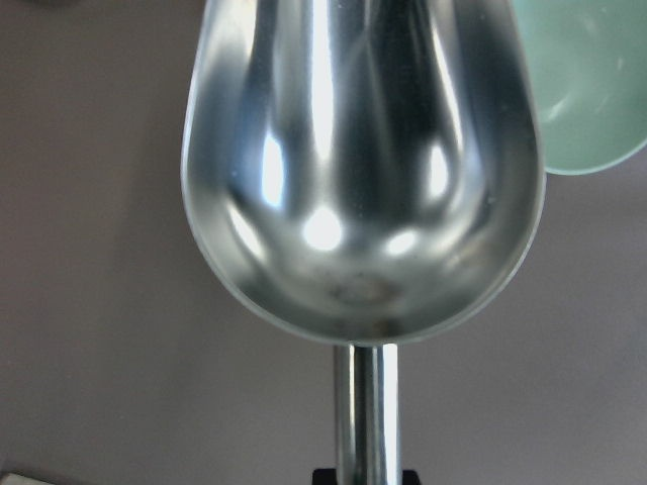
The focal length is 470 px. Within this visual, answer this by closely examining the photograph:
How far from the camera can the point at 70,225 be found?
35.1 centimetres

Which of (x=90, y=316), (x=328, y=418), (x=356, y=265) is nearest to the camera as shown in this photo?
(x=356, y=265)

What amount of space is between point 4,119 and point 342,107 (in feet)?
0.99

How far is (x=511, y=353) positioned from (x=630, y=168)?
176 mm

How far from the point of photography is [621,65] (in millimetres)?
335

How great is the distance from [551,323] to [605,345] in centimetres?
5.6

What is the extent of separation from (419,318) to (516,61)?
0.369 ft

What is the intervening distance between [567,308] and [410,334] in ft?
1.09

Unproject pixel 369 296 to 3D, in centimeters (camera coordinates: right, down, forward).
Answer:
(1.2, 1.4, 12.1)

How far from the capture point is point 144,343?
38.3 centimetres

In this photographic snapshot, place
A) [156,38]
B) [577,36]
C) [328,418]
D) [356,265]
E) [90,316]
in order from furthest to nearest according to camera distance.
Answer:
[328,418], [90,316], [577,36], [156,38], [356,265]

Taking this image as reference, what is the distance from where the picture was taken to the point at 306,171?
0.13m

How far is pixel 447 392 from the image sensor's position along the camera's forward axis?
412 millimetres

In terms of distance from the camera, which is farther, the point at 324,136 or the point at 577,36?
the point at 577,36

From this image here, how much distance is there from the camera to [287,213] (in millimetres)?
126

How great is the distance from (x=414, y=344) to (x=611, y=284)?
0.558 feet

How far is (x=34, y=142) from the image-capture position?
33.2 cm

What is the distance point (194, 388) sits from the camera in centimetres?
39.8

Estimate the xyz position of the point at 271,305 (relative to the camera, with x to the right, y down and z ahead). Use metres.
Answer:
(-0.014, 0.017, 0.119)

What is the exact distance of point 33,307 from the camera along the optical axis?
370 mm

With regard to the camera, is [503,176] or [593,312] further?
[593,312]

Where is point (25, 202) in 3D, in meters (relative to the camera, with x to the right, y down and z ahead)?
(-0.221, -0.028, 0.345)

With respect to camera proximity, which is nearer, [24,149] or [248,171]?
[248,171]
